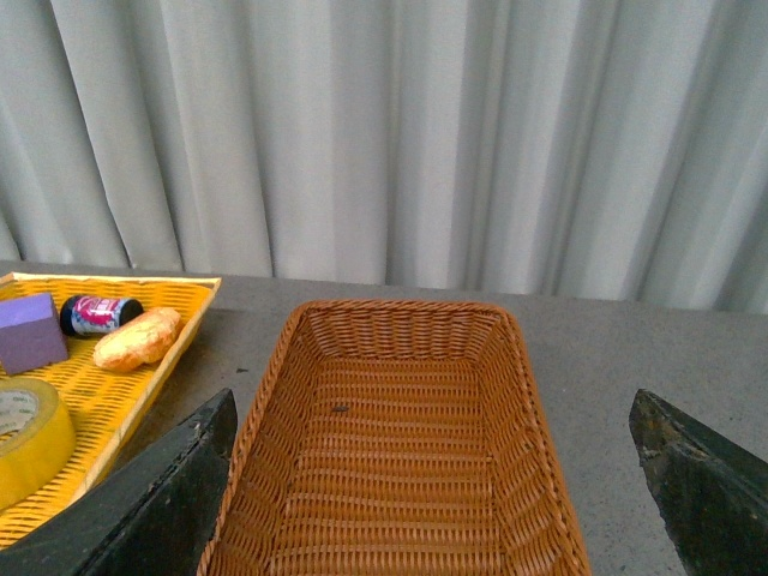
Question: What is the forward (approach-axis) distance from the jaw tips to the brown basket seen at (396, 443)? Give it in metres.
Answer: ~0.228 m

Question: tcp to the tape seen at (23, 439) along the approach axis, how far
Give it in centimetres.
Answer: ~19.5 cm

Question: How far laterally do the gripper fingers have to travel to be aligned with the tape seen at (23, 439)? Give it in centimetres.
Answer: 30.1 cm to the left

